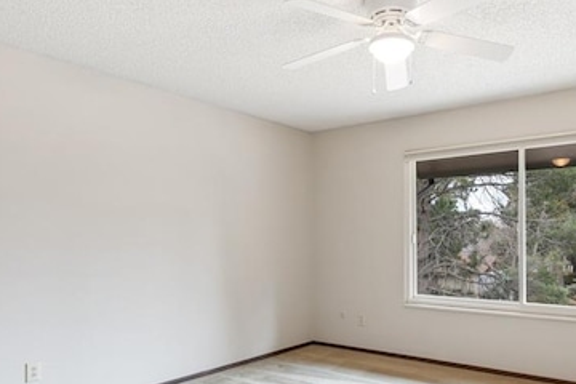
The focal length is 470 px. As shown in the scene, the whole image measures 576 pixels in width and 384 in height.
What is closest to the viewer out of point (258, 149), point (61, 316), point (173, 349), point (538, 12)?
point (538, 12)

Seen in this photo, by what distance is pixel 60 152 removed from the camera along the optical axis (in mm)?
3442

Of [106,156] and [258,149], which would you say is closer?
[106,156]

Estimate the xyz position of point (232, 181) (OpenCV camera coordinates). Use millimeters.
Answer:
(-486, -81, 4556)

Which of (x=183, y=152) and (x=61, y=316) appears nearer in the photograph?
(x=61, y=316)

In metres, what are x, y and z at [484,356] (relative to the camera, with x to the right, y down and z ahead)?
(1.74, 1.45, 3.87)

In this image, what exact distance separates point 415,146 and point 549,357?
2.25 metres

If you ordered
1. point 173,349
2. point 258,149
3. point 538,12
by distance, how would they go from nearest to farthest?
point 538,12 → point 173,349 → point 258,149

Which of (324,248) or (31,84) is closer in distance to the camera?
(31,84)

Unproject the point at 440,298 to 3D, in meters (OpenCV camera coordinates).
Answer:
(1.46, 1.01, 4.26)

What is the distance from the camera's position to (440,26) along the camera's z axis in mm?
2694

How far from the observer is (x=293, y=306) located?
5028mm

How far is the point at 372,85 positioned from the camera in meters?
3.73

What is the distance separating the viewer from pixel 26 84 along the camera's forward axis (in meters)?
3.34

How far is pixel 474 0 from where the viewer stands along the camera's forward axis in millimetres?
1927

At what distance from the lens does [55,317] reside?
10.8 ft

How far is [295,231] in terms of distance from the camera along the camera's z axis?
16.9 ft

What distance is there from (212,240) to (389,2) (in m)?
2.69

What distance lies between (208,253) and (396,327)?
1947 mm

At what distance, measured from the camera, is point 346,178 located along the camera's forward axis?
16.7 feet

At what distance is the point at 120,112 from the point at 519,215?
330 centimetres

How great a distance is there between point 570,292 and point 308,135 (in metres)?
3.14

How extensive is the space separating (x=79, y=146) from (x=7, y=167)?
47 cm
